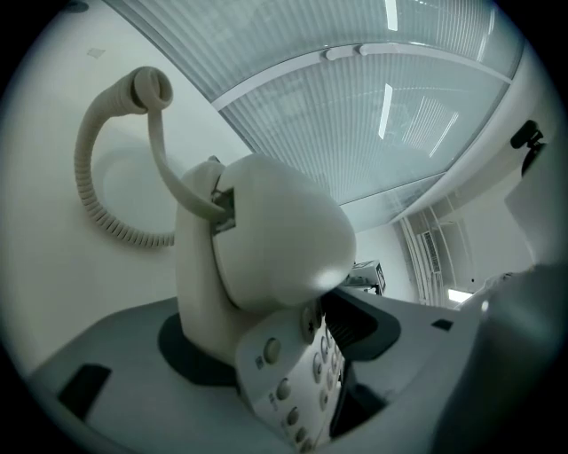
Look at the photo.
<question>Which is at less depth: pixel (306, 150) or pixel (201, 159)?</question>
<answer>pixel (201, 159)</answer>
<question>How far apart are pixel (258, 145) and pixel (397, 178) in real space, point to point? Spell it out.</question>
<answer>one hundred one centimetres</answer>
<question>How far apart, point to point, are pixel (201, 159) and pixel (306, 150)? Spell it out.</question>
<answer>forty-six centimetres</answer>
